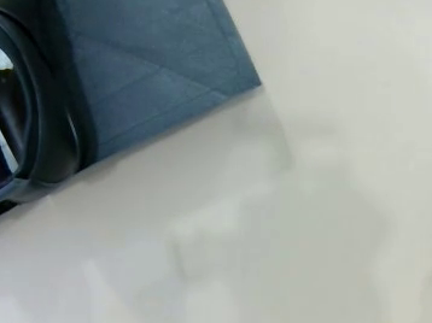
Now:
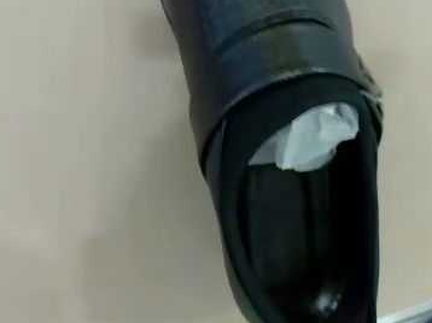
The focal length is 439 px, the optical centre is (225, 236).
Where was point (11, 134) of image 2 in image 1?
[408, 296]
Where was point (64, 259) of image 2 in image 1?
out of view
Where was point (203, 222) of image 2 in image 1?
out of view
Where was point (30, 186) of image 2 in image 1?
out of view
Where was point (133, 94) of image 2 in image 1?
out of view
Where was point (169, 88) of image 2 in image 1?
out of view
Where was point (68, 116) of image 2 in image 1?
out of view
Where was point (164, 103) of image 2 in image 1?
out of view
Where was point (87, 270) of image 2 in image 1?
out of view
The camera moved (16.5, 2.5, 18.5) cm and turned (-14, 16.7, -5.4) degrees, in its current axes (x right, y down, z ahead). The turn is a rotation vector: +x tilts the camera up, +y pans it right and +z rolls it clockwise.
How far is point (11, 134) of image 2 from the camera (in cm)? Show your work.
In image 1: (408, 296)
Lens distortion: too large to triangulate
Estimated depth ~ 21.5 cm
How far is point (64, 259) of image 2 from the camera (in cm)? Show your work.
In image 1: out of view, so can't triangulate
Estimated depth ~ 24.6 cm
